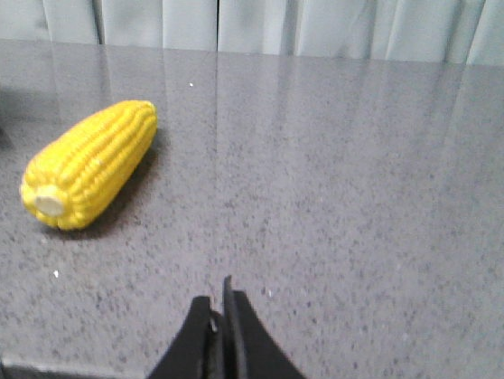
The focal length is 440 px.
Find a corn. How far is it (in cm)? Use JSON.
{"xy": [75, 176], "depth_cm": 25.4}
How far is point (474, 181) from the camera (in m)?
0.350
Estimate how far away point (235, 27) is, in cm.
71.4
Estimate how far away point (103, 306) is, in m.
0.222
